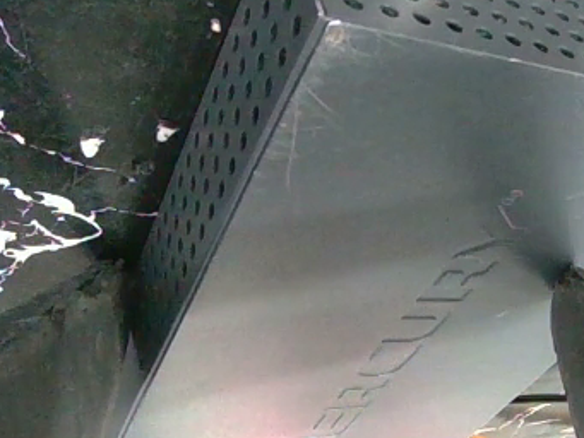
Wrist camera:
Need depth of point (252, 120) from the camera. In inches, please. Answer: Roughly 3.9 inches.
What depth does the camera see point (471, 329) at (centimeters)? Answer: Roughly 15.3 centimeters.
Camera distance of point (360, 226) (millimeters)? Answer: Roughly 116 millimeters.
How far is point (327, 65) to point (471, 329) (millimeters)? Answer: Roughly 84 millimeters.
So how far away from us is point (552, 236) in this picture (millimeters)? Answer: Roughly 131 millimeters.
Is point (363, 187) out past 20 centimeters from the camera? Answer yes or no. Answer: No.
